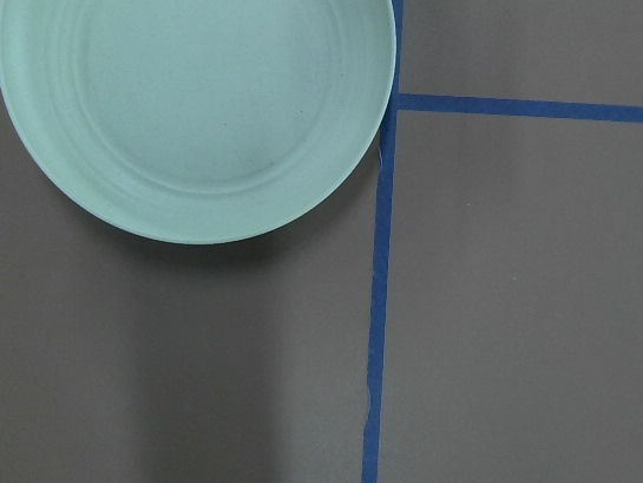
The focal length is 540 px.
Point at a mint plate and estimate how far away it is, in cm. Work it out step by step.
Pixel: (195, 96)
Opposite edges: (8, 111), (384, 111)
Size in the image = 384 - 8 = 376 px
True size: about 21.6 cm
Depth = focal length * true size / size in the image = 540 * 21.6 / 376 = 31.0 cm
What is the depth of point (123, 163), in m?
0.332
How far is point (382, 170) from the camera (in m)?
0.349
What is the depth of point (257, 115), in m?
0.340
